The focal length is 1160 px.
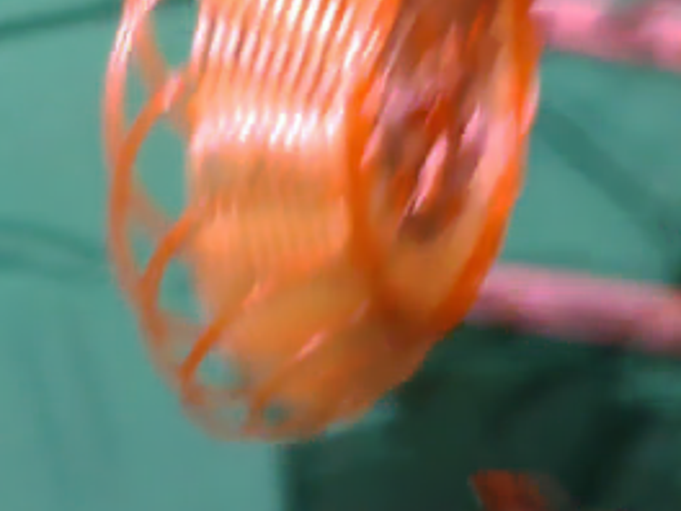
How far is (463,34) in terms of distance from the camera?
0.35 m

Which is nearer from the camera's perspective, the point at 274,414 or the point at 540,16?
the point at 274,414

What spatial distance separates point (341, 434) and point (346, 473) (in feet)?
0.05

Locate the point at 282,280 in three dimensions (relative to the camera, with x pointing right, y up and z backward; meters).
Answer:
(-0.015, -0.006, -0.292)

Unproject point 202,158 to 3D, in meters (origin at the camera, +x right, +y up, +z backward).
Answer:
(-0.033, 0.023, -0.274)

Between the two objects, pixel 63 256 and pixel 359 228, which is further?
pixel 63 256

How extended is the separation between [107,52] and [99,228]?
66 mm

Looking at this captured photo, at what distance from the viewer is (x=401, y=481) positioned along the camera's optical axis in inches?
18.26

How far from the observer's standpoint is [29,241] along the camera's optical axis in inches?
17.16

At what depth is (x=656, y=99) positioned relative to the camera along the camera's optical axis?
1.554 ft

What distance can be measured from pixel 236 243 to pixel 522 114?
0.480ft

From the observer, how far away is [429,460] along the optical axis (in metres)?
0.47

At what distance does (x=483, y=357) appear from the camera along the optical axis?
468mm

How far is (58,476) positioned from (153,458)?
0.04 meters

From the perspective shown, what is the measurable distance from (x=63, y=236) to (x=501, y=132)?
170 mm

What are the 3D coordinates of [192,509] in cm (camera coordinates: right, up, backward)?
(-5.7, -9.8, -45.1)

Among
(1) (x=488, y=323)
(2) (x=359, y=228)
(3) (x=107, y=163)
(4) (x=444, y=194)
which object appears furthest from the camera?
(1) (x=488, y=323)

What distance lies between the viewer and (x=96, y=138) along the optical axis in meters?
0.44

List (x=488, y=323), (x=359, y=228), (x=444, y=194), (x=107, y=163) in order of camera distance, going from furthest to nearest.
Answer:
(x=488, y=323)
(x=107, y=163)
(x=444, y=194)
(x=359, y=228)

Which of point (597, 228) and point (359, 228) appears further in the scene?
point (597, 228)

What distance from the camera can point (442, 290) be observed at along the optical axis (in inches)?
13.84

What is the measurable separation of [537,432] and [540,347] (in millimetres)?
34

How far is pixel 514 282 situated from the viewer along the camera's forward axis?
0.46 meters
